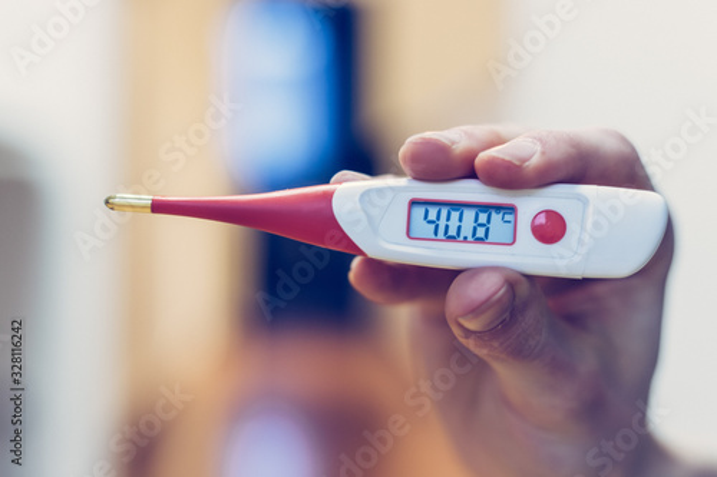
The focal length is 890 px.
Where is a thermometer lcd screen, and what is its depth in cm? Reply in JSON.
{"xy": [462, 222], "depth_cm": 19.7}
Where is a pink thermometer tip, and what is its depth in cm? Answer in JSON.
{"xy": [260, 214], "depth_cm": 20.3}
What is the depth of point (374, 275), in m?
0.230
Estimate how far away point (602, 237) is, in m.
0.192
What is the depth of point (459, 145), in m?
0.200
